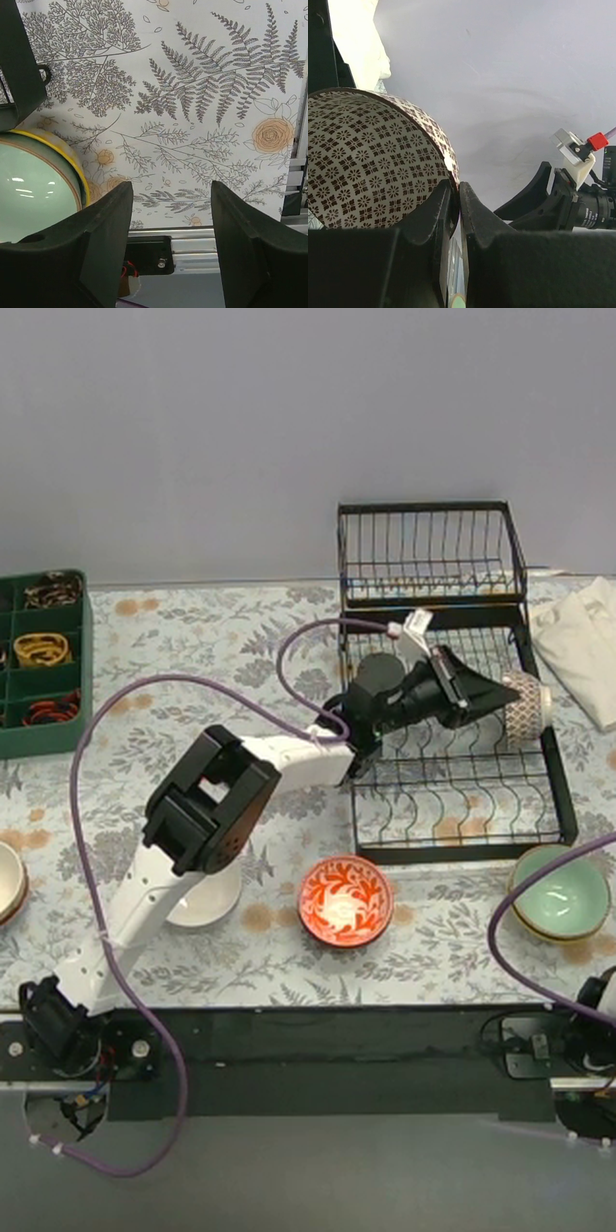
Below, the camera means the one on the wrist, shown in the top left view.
Estimate the left/right move needed to align the gripper with the pale green bowl seen at (4, 187). (in m)
Answer:
0.162 m left
I want to know how far the pale green bowl seen at (4, 187) is from the camera. (in m)
Answer:
0.264 m
